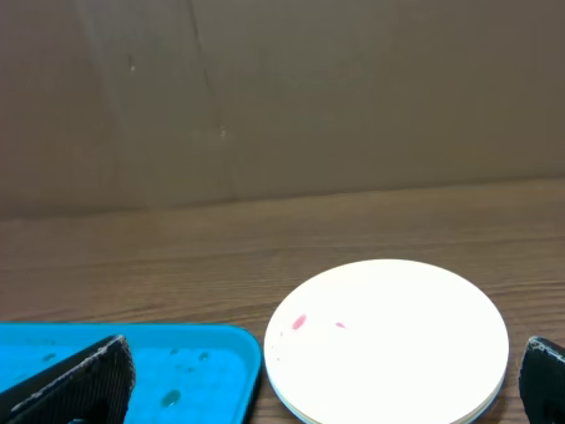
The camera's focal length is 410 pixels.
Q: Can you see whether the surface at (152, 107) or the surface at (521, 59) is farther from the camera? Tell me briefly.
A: The surface at (152, 107) is further.
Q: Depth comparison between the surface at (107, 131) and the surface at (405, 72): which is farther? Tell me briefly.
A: The surface at (107, 131) is deeper.
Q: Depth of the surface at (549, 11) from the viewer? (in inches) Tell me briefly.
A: Around 17.8 inches.
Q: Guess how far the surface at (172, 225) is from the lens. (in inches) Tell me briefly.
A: That's 24.0 inches.
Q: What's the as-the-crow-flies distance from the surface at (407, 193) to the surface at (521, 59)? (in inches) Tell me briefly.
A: roughly 9.0 inches
